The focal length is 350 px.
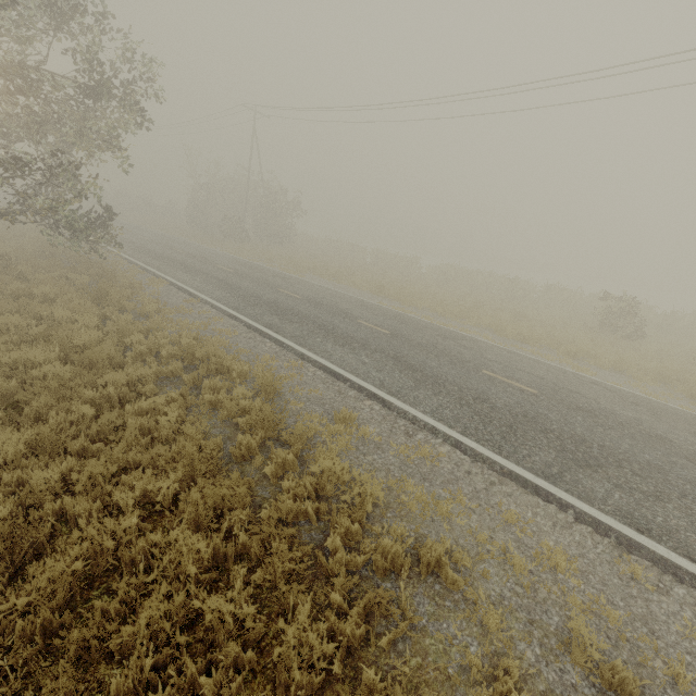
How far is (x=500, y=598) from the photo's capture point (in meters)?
4.01

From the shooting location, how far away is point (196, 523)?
4387 millimetres

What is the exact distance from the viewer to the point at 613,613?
154 inches

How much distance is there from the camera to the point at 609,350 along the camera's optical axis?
14.4 m

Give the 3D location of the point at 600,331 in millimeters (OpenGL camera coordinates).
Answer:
(13248, 883, -18234)

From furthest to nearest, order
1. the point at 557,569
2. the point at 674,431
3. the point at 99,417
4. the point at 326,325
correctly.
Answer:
the point at 326,325 → the point at 674,431 → the point at 99,417 → the point at 557,569

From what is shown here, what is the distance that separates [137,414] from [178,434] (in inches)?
47.3

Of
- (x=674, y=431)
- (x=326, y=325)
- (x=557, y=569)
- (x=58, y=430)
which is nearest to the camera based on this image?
(x=557, y=569)

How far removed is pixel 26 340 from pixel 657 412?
16084mm

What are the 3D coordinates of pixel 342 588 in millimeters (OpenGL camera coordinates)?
(-66, -2654, -3834)

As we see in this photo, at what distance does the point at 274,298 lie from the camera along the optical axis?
573 inches

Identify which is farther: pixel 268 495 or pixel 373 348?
pixel 373 348

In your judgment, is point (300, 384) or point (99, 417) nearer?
point (99, 417)

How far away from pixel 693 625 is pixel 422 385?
5582mm

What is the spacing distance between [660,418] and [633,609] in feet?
21.8

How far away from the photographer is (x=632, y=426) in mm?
8031

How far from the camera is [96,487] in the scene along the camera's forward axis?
446 cm

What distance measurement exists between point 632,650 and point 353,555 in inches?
121

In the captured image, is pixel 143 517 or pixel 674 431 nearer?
pixel 143 517

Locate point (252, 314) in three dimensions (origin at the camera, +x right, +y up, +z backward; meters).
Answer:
(-3.36, 1.17, -12.27)

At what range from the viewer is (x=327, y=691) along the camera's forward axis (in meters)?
3.16
